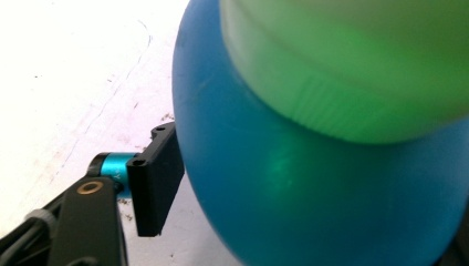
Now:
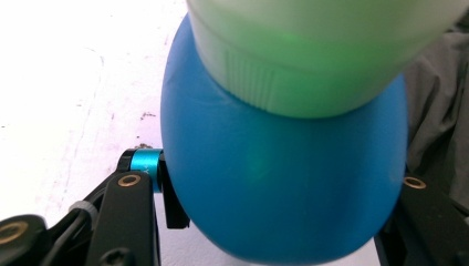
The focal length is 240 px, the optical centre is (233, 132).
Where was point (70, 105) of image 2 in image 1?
[101, 78]
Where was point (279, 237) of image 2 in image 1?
out of view
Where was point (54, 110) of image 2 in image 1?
[86, 77]
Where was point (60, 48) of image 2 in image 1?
[116, 13]
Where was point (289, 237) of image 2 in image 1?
out of view
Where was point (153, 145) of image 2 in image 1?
hidden
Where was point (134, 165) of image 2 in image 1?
on the gripper
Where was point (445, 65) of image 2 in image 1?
out of view
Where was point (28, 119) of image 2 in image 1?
[59, 77]
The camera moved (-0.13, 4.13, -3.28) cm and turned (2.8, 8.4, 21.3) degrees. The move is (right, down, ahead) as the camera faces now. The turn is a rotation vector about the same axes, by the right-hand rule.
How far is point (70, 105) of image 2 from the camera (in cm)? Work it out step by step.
Match in image 1: (101, 78)
Lens distortion: small
With the camera's turn undone = (101, 78) rotated by (-2.8, -8.4, -21.3) degrees = (42, 148)
Disparity in y = 148 - 105 = 43 px
Pixels from centre = 148 - 132 = 16 px
Depth = (focal length * move down - pixels from centre * move ahead) / disparity = (240 * 4.13 - 16 * (-3.28)) / 43 = (991.2 - (-52.48)) / 43 = 1043.68 / 43 = 24.3 cm
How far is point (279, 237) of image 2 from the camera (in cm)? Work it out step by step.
Match in image 1: out of view, so can't triangulate
Depth by eye: about 6.0 cm
